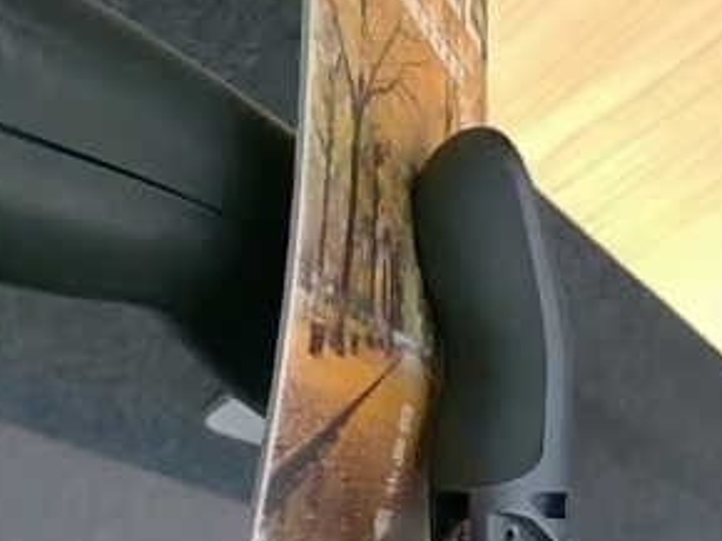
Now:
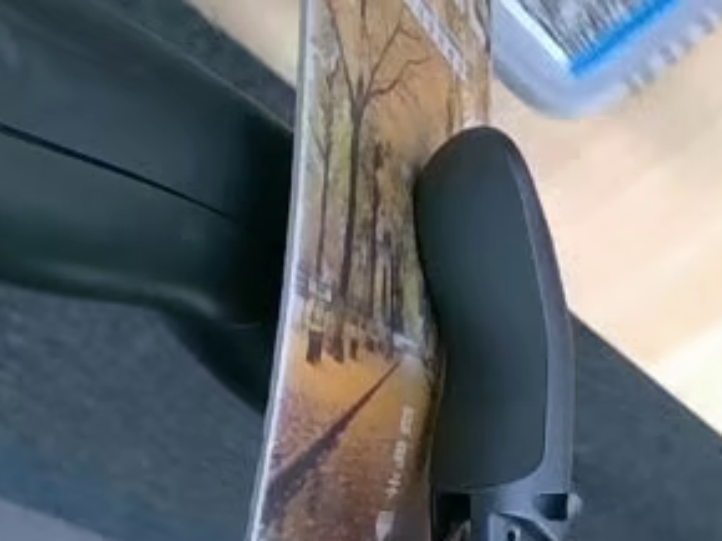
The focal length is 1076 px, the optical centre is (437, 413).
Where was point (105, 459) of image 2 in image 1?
[4, 344]
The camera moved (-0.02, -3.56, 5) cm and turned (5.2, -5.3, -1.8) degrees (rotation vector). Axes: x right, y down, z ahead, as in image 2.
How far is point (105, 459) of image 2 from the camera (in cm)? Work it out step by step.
Match in image 1: (4, 344)
Lens distortion: small
Corrected for the turn = (4, 344) rotated by (-5.2, 5.3, 1.8) degrees = (117, 431)
Parallax in y = 431 - 459 = -28 px
Pixels from centre = 431 - 413 = 18 px
Depth = (focal length × move down - pixels from centre × move ahead) / parallax = (1076 × (-3.56) - 18 × 5) / (-28) = (-3830.56 - 90) / (-28) = -3920.56 / (-28) = 140.0 cm
